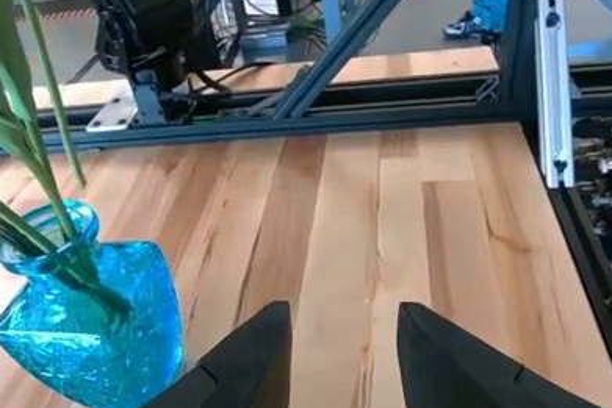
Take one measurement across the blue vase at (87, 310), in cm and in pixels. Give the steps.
True size ≈ 7.9 cm
Endpoints: (44, 382), (129, 240)
Apparent size = √((129 - 44)² + (382 - 240)²) = 165 px
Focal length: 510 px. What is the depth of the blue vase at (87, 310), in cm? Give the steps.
Depth = focal length × true size / apparent size = 510 × 7.9 / 165 = 24.4 cm
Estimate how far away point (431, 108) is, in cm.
48.4
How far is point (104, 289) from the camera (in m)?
0.237
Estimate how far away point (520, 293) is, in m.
0.325
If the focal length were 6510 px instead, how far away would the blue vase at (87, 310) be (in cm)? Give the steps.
Depth = focal length × true size / apparent size = 6510 × 7.9 / 165 = 311.7 cm
